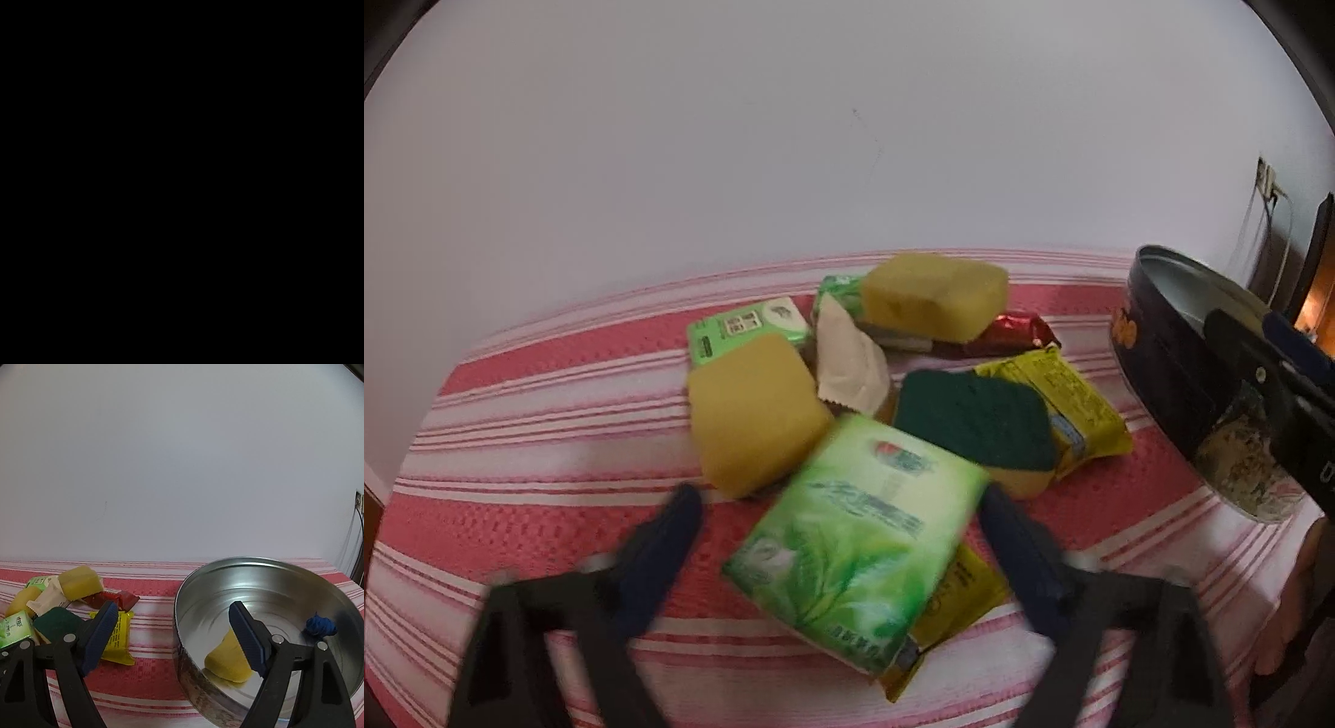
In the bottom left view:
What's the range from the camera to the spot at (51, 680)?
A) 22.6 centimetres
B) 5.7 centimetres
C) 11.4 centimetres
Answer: C) 11.4 centimetres
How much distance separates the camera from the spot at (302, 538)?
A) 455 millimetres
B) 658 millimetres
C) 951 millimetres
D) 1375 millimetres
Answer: A) 455 millimetres
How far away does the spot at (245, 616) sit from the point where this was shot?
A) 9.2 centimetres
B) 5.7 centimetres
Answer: A) 9.2 centimetres
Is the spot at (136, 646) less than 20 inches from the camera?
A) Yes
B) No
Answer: A) Yes
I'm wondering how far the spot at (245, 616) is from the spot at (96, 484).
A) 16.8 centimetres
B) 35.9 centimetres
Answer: B) 35.9 centimetres
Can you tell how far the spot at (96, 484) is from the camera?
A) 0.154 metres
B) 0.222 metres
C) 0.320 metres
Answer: C) 0.320 metres
